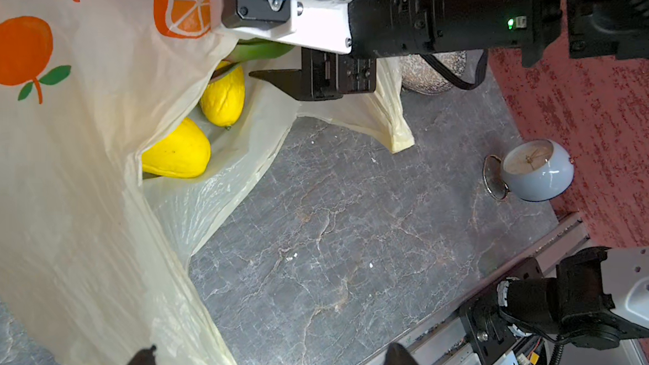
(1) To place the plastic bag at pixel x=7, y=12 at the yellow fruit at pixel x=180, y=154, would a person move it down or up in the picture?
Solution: Down
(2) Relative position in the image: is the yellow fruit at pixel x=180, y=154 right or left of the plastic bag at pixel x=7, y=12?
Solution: Right
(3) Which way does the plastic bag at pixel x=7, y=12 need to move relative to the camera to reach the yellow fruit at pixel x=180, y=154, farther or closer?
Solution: Farther
